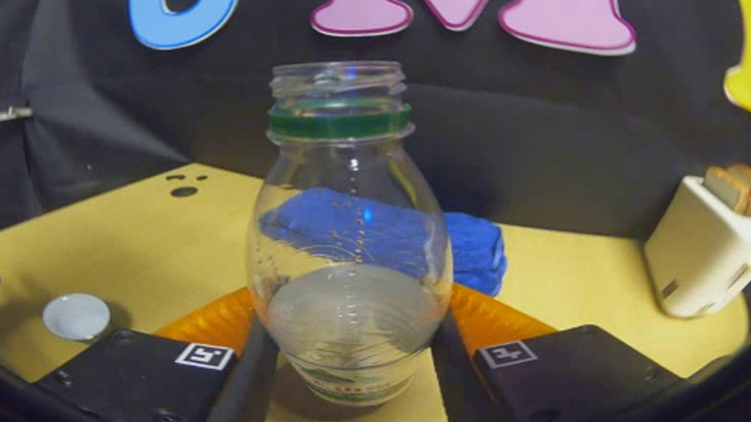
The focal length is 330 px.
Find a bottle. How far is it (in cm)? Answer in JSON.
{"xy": [348, 238], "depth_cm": 8.7}
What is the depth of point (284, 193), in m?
0.091
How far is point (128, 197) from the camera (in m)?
0.612
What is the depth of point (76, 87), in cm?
61.2
